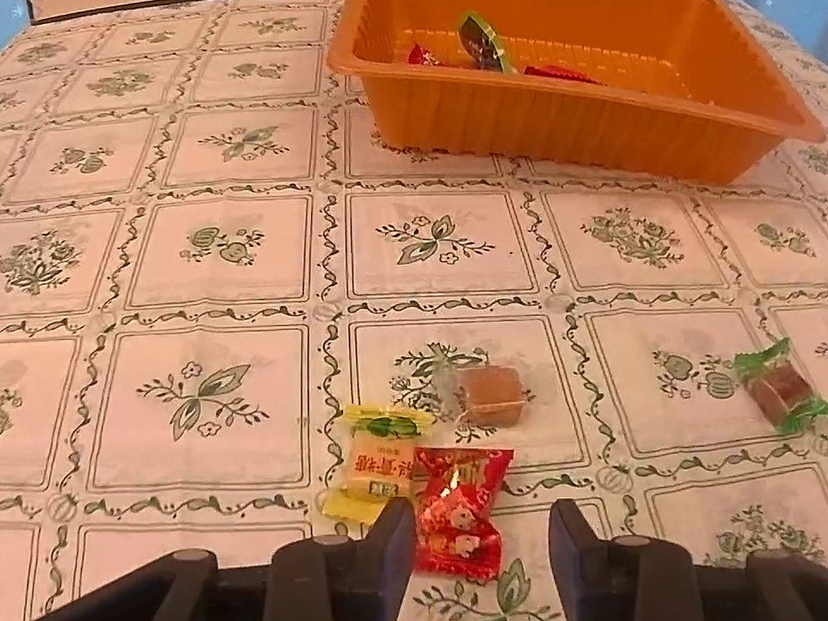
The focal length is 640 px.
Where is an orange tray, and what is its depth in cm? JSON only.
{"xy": [681, 117], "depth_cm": 31.2}
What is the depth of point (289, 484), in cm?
21.3
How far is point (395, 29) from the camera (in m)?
0.42
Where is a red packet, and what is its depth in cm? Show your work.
Position in the image: (456, 536)
Opposite edges: (463, 576), (464, 449)
Apparent size = √((464 - 463)² + (576 - 449)²) = 127 px
True size ≈ 4.2 cm
Distance = focal length × true size / apparent size = 640 × 4.2 / 127 = 21.2 cm
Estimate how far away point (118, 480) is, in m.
0.20
